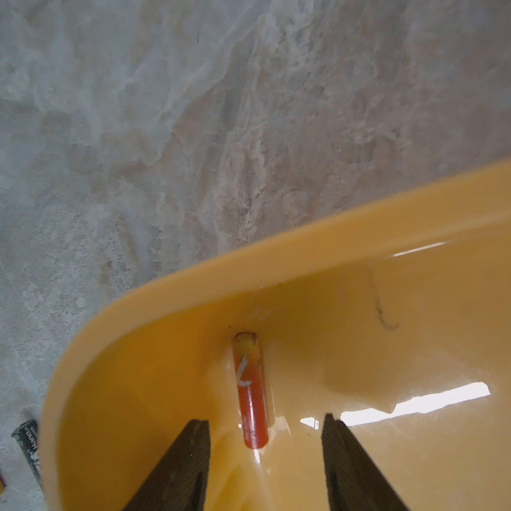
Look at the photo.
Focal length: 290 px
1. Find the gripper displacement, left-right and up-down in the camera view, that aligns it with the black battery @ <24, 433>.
Left: 13.7 centimetres / down: 6.3 centimetres.
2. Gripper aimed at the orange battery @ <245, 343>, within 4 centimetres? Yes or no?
Yes.
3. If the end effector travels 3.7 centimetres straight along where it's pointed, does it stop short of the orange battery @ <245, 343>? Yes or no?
No.
